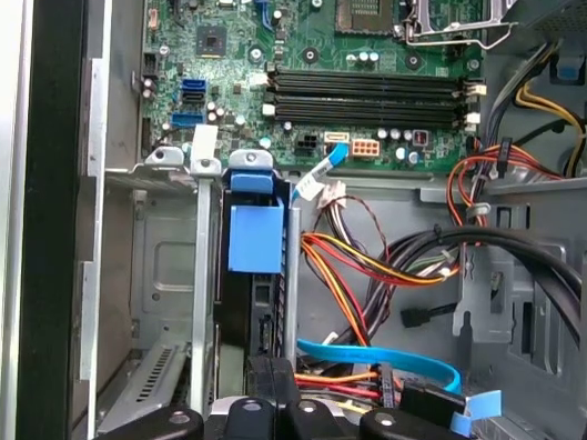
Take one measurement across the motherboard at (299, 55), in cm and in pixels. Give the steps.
Actual span ≈ 24.3 cm
Endpoints: (143, 55), (481, 55)
Span in the image = 481 - 143 = 338 px
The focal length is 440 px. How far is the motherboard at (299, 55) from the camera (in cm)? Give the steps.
Distance from the camera = focal length × actual span / span in the image = 440 × 24.3 / 338 = 31.6 cm
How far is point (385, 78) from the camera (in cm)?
31.0
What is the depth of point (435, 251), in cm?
31.2
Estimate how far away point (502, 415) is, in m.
0.263
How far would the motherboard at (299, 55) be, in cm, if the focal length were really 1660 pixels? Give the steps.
Distance from the camera = focal length × actual span / span in the image = 1660 × 24.3 / 338 = 119.3 cm
